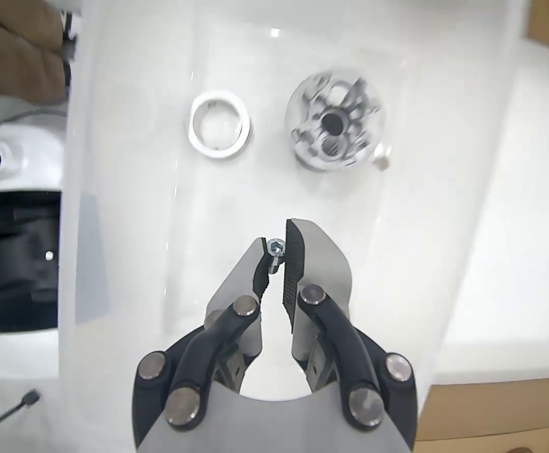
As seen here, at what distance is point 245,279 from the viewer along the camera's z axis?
0.318 ft

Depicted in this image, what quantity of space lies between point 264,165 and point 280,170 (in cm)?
1.4

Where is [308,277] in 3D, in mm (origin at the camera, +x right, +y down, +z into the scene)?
(12, 19, 91)

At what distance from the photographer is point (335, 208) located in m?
0.205

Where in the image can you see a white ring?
(219, 125)

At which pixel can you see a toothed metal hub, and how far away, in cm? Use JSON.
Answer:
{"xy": [335, 127], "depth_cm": 14.6}

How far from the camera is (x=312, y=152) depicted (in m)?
0.148

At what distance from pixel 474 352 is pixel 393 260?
0.121 m

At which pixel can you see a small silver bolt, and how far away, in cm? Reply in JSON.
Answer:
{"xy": [276, 248], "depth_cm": 11.8}

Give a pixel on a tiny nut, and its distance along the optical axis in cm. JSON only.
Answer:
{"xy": [381, 162], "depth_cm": 19.7}

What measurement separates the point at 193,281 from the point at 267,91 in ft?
0.563

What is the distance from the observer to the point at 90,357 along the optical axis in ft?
0.771

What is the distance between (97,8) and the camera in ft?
0.642

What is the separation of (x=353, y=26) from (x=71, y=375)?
404 millimetres

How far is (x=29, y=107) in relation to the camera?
2.396 ft

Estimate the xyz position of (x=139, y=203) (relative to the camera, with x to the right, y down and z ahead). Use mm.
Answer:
(-114, -18, 212)

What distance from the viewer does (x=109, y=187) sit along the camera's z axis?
21.2 centimetres

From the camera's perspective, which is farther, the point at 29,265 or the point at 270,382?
the point at 29,265

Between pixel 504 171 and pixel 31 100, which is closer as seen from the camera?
pixel 504 171

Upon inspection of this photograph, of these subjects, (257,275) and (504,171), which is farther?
(504,171)

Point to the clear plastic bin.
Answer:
[134, 59]

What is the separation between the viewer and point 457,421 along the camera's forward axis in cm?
17.5
